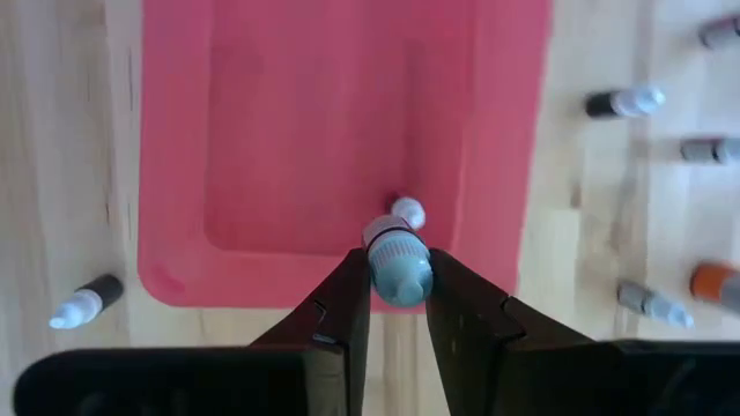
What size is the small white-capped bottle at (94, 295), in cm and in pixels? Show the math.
Real size ≈ 4.3 cm
Edge pixels: (54, 328), (117, 278)
Size in pixels = √((117 − 54)² + (328 − 278)²) = 80 px
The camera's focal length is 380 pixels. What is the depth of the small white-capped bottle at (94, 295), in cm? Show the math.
Depth = focal length × real size / size in pixels = 380 × 4.3 / 80 = 20.4 cm
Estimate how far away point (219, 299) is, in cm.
24.4
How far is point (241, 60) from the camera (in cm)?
22.6
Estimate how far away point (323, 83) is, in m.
0.23
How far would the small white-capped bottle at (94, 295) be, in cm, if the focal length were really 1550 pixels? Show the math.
Depth = focal length × real size / size in pixels = 1550 × 4.3 / 80 = 83.3 cm
